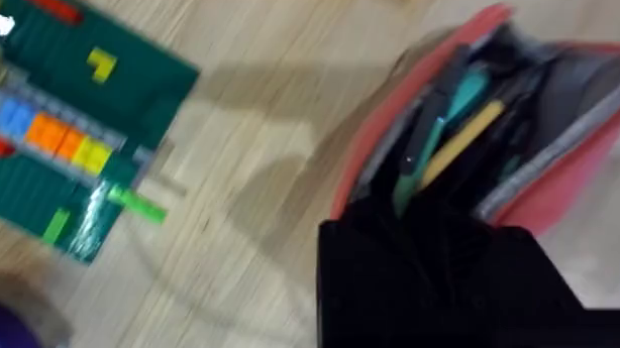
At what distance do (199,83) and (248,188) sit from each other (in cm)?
7.9

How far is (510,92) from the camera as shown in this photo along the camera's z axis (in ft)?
0.71

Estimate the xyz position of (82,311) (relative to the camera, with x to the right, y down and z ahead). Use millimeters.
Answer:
(-164, 99, 264)

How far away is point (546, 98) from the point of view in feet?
0.69

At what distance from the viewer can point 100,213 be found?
0.836 feet

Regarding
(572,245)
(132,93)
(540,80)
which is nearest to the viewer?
(540,80)

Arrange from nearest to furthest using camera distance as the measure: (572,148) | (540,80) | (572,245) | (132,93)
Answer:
(572,148)
(540,80)
(132,93)
(572,245)

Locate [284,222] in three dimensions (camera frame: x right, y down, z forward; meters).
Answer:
(-0.018, 0.035, 0.261)

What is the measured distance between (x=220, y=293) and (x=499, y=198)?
7.62 inches

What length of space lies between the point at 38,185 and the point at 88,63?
89mm

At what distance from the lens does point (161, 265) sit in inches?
10.30

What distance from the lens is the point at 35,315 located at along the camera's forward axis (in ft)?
0.82

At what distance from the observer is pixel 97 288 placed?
0.26 metres

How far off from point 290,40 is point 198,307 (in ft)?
0.65

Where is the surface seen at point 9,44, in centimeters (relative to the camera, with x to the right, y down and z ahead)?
(-19.6, -8.4, 24.2)

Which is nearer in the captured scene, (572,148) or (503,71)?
(572,148)

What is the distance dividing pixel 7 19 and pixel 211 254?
0.20 metres

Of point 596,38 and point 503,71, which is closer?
point 503,71

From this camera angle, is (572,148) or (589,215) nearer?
(572,148)

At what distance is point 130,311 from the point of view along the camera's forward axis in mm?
265

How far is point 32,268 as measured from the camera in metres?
0.26

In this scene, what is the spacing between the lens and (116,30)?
0.24 meters

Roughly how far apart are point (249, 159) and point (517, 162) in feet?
0.54
